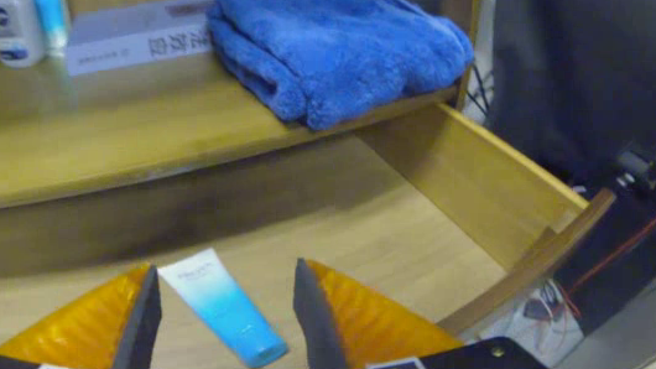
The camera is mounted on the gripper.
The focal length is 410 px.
[request] How far back from the lens is the surface at (209, 178) in mm? Digits only.
[reply] 391
[request] How far is the surface at (396, 333) from where the picture was taken in mm? Digits only.
[reply] 106
[request] Which one's further back, the surface at (406, 192) or the surface at (562, 57)?
[reply] surface at (562, 57)
[request] Does the camera see the surface at (373, 192) from a shorter distance than the surface at (459, 39)?
[reply] no
[request] How far off is the surface at (270, 235) from whoever took this picture in mm? Digits only.
[reply] 343
